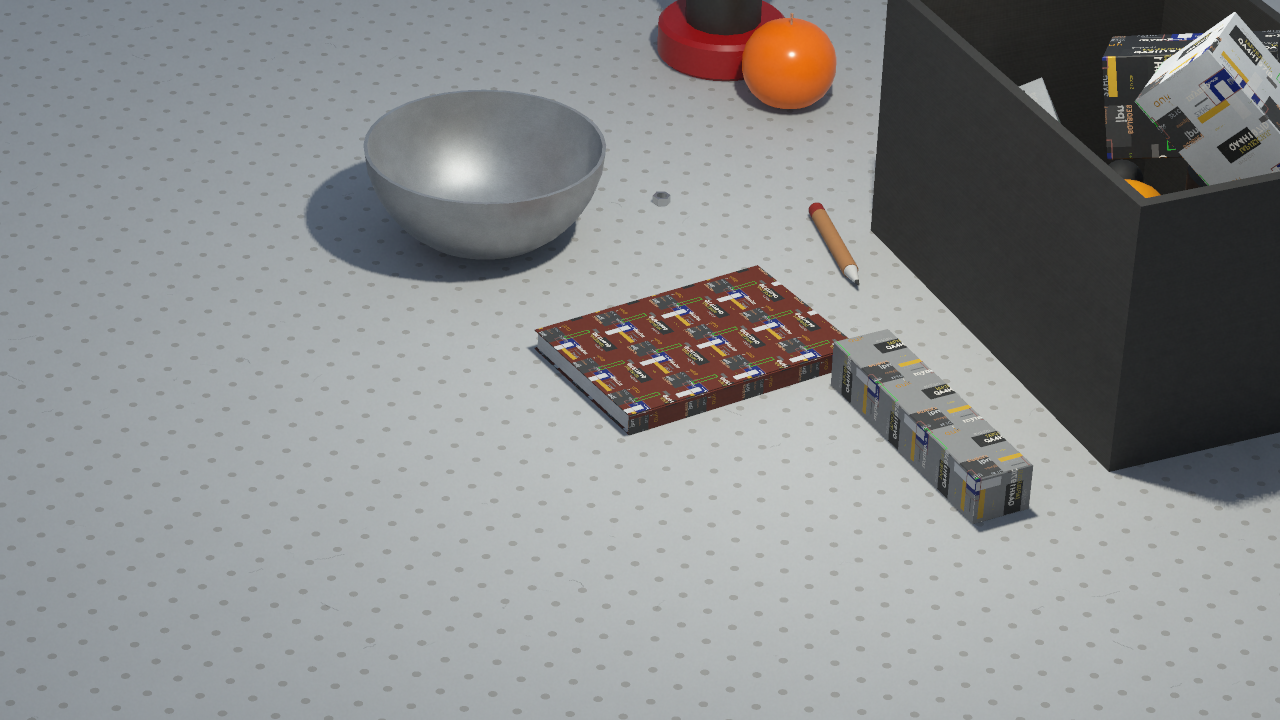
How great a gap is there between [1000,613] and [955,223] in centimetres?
41.1

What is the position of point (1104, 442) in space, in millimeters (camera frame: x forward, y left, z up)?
(2430, -336, -60)

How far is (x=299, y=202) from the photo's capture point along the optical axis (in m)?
2.740

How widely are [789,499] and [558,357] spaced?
0.239 m

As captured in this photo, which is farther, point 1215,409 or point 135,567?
point 1215,409

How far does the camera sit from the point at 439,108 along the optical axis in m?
2.737

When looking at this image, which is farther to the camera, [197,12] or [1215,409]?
[197,12]

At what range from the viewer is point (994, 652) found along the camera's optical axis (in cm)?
224.3

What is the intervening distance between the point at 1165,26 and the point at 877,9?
16.21 inches

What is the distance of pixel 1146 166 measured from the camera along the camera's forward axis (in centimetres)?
279.7

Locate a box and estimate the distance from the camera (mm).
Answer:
[1219, 103], 2395 mm

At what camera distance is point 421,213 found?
2.601 m

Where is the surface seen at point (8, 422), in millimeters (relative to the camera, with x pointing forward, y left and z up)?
(2448, 461, -46)

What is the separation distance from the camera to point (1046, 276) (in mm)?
2464

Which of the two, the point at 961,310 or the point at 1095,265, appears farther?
the point at 961,310

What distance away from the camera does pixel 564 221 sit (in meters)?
2.631

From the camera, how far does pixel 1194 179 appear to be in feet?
8.165

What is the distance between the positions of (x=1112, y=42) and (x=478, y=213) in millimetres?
502
